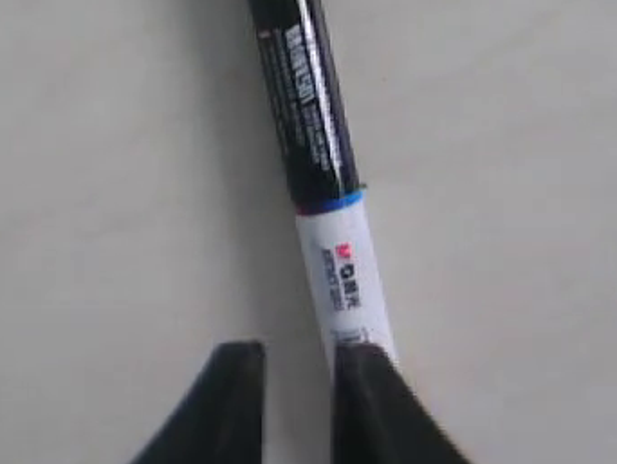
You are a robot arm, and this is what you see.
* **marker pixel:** (303,89)
